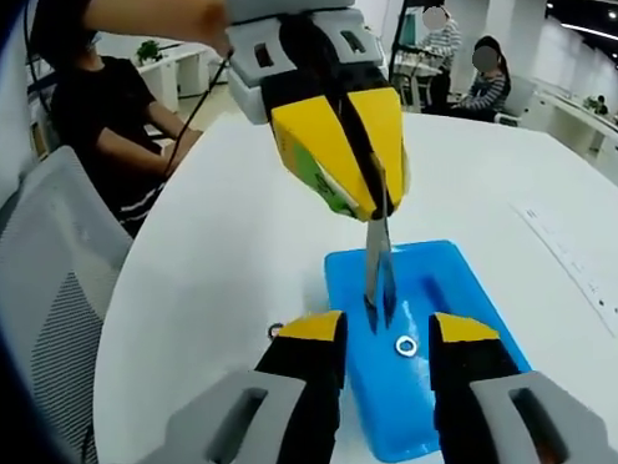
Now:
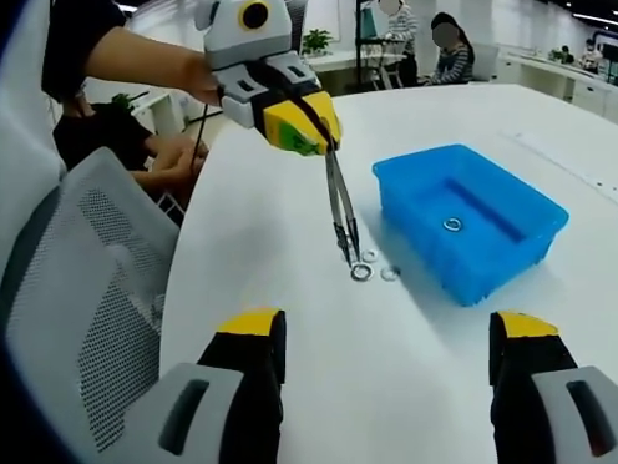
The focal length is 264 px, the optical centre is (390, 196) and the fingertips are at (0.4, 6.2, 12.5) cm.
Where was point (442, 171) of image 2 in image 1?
[423, 267]
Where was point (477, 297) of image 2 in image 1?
[398, 455]
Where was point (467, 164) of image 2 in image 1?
[450, 267]
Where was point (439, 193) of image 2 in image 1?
[410, 295]
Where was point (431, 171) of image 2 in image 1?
[410, 265]
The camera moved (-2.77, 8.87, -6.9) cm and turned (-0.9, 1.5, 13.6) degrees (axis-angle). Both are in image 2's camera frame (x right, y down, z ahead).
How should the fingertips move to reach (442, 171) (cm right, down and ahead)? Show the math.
In image 1: (423, 267)
Lens distortion: small
Corrected for the turn = (423, 267) rotated by (0.9, -1.5, -13.6) degrees = (431, 254)
Parallax in y = 254 − 171 = 83 px
Pixels from centre = 254 − 196 = 58 px
Depth = (focal length × move down − pixels from centre × move ahead) ÷ parallax = (264 × 8.87 − 58 × (-6.9)) ÷ 83 = (2341.68 − (-400.2)) ÷ 83 = 2741.88 ÷ 83 = 33.0 cm
Right of the camera = (x − centre x) × depth ÷ focal length = (442 − 390) × 33.0 ÷ 264 = 6.5 cm
Down from the camera = (y − centre y) × depth ÷ focal length = (171 − 196) × 33.0 ÷ 264 = -3.1 cm
From the fingertips = (right, down, depth) − fingertips = (6.5, -3.1, 33.0) − (0.4, 6.2, 12.5) = (6.1, -9.3, 20.5) cm
Is that point where the fingertips would close? no
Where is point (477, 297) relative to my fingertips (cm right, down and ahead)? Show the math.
In image 1: (398, 455)
Lens distortion: too large to triangulate
Estimated depth ≈ 17.9 cm
Right of the camera ≈ 6.5 cm
Down from the camera ≈ 7.6 cm
From the fingertips = (right, down, depth) − fingertips = (6.5, 7.6, 17.9) − (0.4, 6.2, 12.5) = (6.1, 1.4, 5.4) cm
Is that point where the fingertips would close? no
